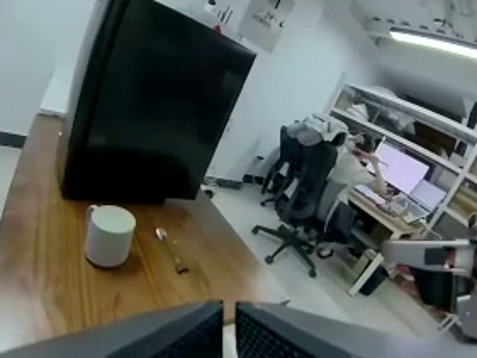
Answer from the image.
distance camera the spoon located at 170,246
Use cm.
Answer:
The depth is 57.9 centimetres.
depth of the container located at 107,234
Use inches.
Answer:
Roughly 16.2 inches.
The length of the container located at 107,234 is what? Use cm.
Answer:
Looks like 11.7 centimetres.
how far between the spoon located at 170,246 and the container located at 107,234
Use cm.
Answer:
Somewhere around 19.3 centimetres.
